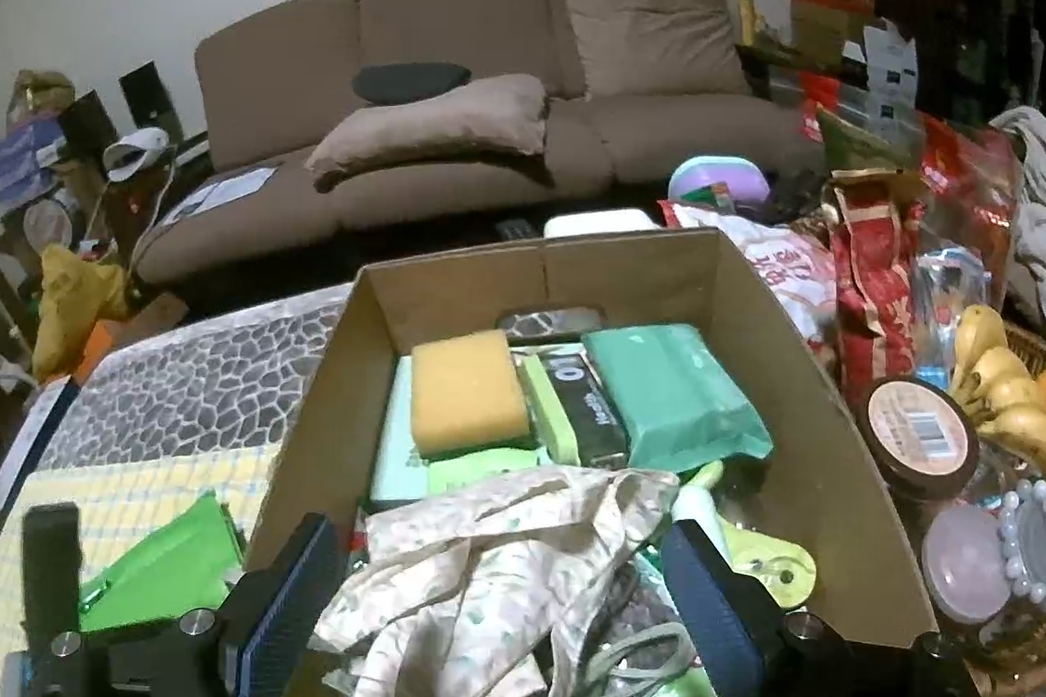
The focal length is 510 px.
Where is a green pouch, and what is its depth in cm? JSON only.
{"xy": [172, 575], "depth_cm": 32.1}
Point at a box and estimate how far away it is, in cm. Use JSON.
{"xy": [825, 500], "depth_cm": 21.8}
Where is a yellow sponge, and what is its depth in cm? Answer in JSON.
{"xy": [469, 400], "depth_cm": 32.9}
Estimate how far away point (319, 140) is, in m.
1.395
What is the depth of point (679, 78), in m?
1.239
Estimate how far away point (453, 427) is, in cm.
31.8
